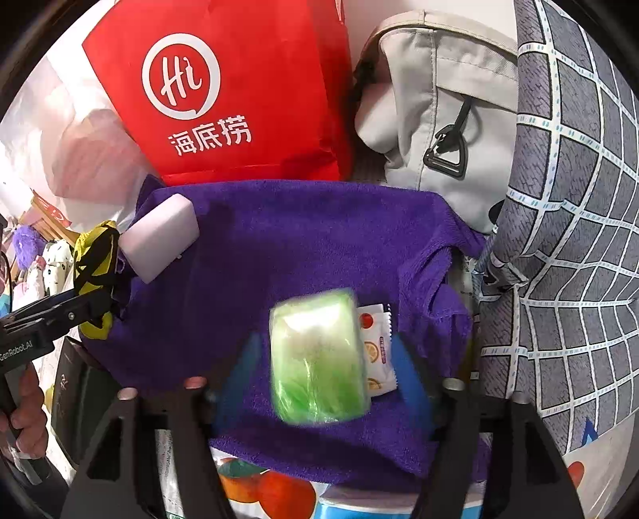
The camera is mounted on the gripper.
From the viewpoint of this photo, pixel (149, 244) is 177 millimeters away.
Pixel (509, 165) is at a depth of 124 millimeters.
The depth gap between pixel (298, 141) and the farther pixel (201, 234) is 56 millimeters.
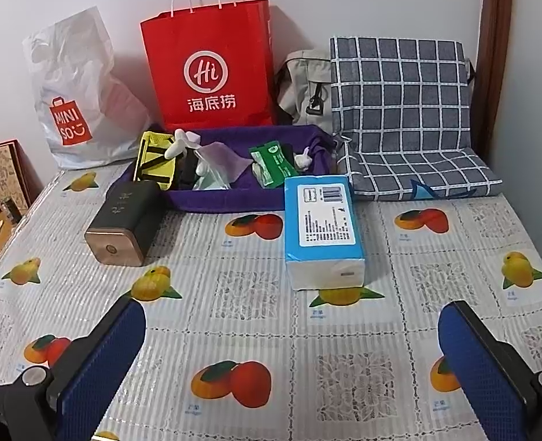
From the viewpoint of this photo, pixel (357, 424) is 292 millimeters away.
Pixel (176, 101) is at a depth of 663 millimeters.
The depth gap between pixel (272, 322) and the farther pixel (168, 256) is 97 millimeters.
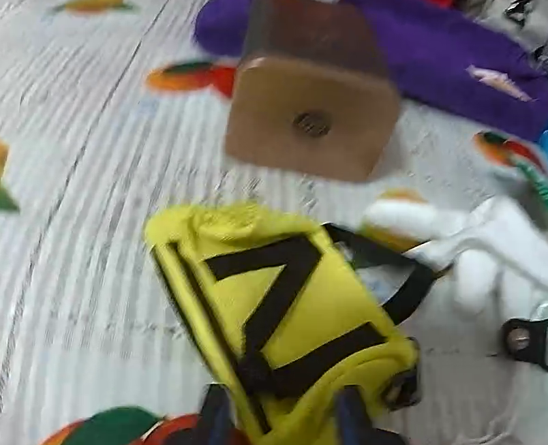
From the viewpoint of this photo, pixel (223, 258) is 160 millimeters away.
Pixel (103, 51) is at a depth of 279 millimeters.
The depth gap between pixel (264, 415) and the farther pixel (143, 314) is 28 millimeters.
